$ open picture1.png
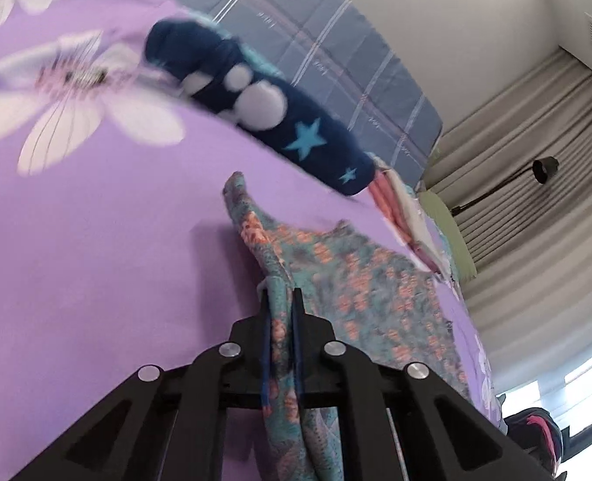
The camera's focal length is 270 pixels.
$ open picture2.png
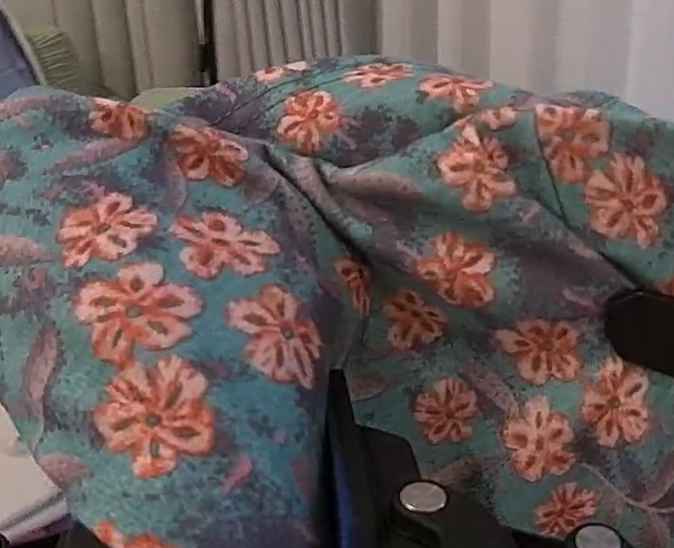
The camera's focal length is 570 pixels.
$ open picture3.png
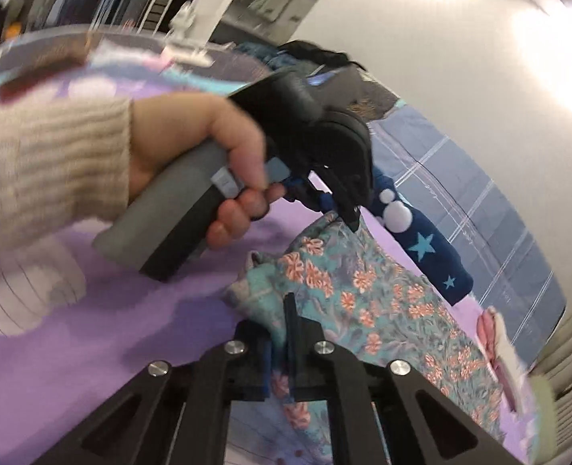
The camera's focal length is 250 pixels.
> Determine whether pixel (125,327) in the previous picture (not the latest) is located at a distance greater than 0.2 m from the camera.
no
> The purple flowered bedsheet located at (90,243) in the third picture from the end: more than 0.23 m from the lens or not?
no
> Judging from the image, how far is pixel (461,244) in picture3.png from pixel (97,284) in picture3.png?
roughly 1.075 m
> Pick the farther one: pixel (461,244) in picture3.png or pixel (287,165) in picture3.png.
pixel (461,244) in picture3.png
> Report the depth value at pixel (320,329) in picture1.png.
roughly 0.087 m
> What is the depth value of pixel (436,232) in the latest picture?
roughly 0.437 m
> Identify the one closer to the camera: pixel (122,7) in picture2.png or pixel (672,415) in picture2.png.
pixel (672,415) in picture2.png
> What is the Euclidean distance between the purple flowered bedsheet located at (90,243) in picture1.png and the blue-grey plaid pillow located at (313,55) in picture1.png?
roughly 0.875 m
